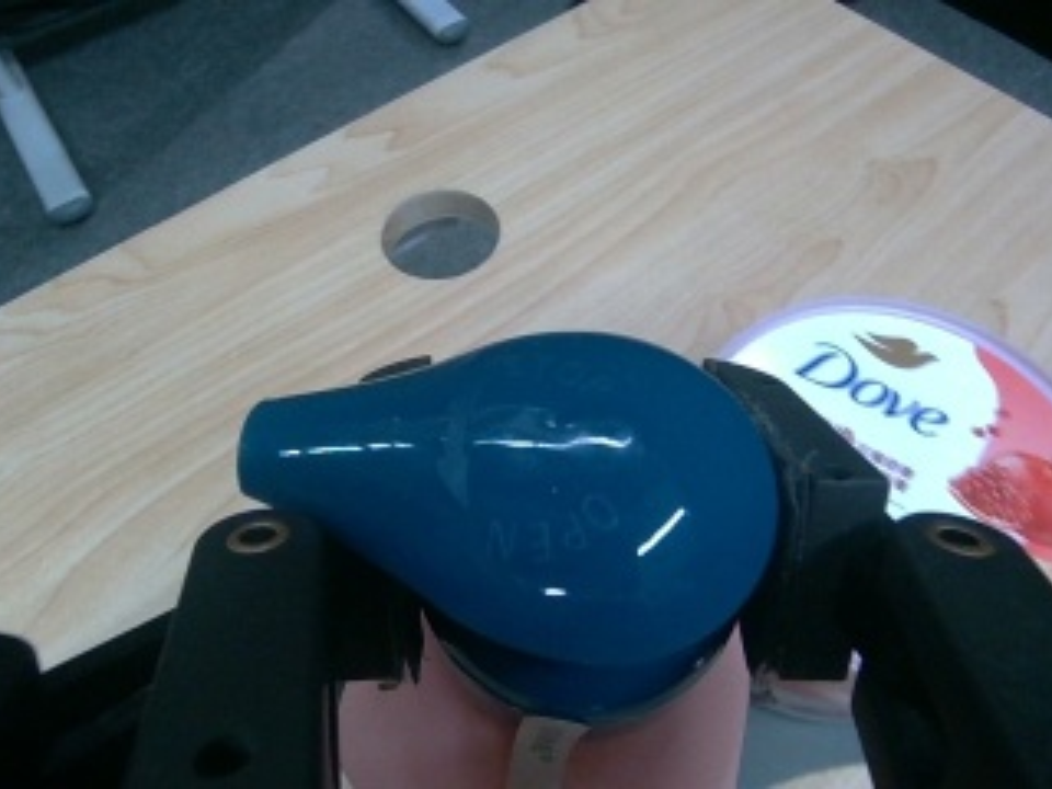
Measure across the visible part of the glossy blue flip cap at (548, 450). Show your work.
Physical span ~ 3.7 cm
Opposite edges: (427, 601), (636, 342)
Span in pixels = sqrt((636 - 427)**2 + (601 - 342)**2) = 333 px
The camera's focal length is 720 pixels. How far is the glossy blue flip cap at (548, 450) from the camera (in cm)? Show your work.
Distance = focal length * physical span / span in pixels = 720 * 3.7 / 333 = 8.0 cm
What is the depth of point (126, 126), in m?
1.309
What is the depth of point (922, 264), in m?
0.279
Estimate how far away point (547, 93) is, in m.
0.341
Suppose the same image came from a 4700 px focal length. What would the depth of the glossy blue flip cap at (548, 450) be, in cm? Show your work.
Distance = focal length * physical span / span in pixels = 4700 * 3.7 / 333 = 52.2 cm
